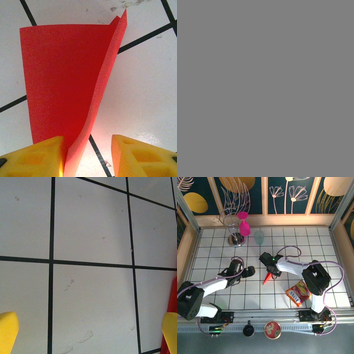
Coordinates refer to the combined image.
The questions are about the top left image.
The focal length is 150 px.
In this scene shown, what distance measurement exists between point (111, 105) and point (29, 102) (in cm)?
7.2

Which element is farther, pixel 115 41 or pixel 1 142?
pixel 1 142

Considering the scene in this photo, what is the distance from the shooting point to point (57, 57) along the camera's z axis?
119mm

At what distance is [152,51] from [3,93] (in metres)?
0.133

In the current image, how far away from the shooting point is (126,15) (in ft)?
0.380

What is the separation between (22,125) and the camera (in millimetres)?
131

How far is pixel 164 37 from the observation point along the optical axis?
0.381ft

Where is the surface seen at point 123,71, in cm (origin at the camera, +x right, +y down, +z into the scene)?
(2.9, -1.4, 12.1)

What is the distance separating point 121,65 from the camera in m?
0.120

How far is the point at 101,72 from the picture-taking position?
0.116 metres

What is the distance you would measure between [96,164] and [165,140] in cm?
6.4

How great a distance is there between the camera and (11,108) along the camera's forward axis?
13.0cm

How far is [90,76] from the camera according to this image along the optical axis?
4.67 inches

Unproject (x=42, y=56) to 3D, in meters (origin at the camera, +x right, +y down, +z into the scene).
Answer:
(-0.038, -0.027, 0.121)

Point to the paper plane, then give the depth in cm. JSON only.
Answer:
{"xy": [66, 80], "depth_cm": 12.1}

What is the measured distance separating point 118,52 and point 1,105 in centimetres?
11.4
